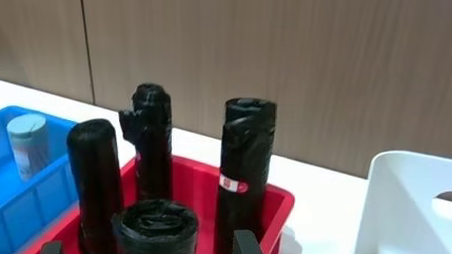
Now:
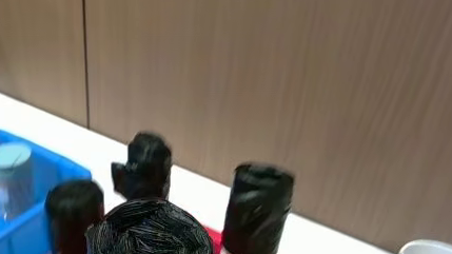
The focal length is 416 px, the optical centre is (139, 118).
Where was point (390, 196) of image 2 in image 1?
[370, 130]
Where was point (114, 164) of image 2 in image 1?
[121, 113]
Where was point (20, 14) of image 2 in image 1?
[22, 5]
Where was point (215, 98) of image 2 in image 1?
[207, 60]
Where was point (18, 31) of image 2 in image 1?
[21, 21]
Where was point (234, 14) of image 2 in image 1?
out of view
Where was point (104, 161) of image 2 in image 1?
hidden
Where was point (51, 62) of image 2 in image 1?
[54, 47]
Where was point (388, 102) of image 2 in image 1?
[359, 44]
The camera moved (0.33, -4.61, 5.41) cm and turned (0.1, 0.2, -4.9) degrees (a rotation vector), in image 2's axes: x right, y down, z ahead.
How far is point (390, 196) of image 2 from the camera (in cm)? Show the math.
Same point in image 1: (370, 130)
Lens distortion: small
Without the rotation = (370, 130) rotated by (-0.1, -0.2, 4.9) degrees = (366, 150)
Disparity in y = 150 - 196 = -46 px
Pixels from centre = 150 - 118 = 32 px
Depth = (focal length * move down - pixels from centre * move ahead) / disparity = (416 * (-4.61) - 32 * 5.41) / (-46) = (-1917.76 - 173.12) / (-46) = -2090.88 / (-46) = 45.5 cm
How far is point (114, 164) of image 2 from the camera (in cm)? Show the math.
Same point in image 1: (121, 113)
Lens distortion: small
Without the rotation = (121, 113) rotated by (-0.1, -0.2, 4.9) degrees = (120, 112)
Disparity in y = 112 - 164 = -52 px
Pixels from centre = 112 - 118 = -6 px
Depth = (focal length * move down - pixels from centre * move ahead) / disparity = (416 * (-4.61) - (-6) * 5.41) / (-52) = (-1917.76 - (-32.46)) / (-52) = -1885.3 / (-52) = 36.3 cm
